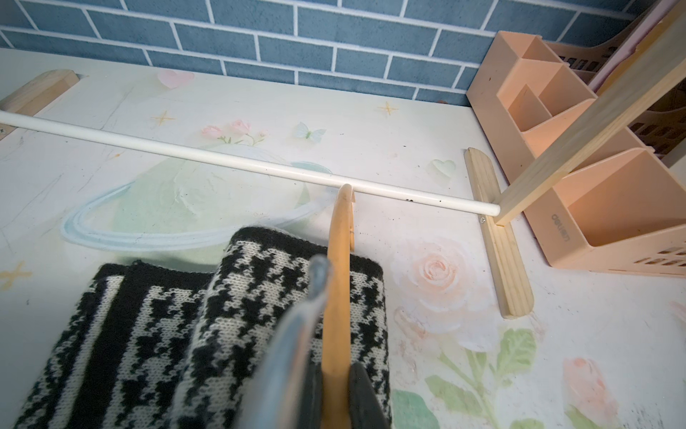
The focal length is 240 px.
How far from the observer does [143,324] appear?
17.1 centimetres

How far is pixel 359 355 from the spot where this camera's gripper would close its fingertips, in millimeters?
75

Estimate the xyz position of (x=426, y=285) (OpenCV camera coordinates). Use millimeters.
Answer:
(92, 52, 240)

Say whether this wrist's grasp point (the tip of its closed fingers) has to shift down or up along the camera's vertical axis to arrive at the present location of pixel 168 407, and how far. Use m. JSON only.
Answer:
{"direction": "down", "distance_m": 0.055}

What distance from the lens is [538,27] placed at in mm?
369

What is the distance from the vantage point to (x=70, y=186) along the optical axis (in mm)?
248

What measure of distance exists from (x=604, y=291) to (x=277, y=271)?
13.80 inches

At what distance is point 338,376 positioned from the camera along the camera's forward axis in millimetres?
77

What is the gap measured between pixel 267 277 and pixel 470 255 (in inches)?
8.61

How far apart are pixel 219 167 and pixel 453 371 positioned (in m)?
0.311

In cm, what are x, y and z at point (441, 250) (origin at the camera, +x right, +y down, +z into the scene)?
(11.6, 2.1, 26.3)

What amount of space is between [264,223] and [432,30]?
1.273ft

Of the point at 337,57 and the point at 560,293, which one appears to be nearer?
the point at 560,293

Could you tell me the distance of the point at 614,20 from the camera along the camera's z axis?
0.361 meters

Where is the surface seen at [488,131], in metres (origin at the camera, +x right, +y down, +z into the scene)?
(0.238, -0.144, 0.370)

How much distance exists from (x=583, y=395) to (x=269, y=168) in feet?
1.197

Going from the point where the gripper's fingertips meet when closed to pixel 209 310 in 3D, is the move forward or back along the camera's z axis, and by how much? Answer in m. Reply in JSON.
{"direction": "forward", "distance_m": 0.046}

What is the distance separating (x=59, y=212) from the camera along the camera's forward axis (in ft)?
0.762

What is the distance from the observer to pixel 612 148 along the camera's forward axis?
0.237 meters

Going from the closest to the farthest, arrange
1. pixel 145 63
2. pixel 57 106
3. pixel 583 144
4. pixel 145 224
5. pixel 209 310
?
pixel 209 310, pixel 583 144, pixel 145 224, pixel 57 106, pixel 145 63

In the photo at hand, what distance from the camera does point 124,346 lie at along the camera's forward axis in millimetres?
164

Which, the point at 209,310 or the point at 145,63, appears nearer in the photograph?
the point at 209,310

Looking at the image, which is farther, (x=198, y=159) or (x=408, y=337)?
(x=198, y=159)

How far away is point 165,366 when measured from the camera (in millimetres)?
163

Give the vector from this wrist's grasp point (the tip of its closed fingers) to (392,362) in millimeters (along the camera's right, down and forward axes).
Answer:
(48, 53, 107)

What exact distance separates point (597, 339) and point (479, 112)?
0.323 meters

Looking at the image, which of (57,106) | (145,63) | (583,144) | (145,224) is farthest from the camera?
(145,63)
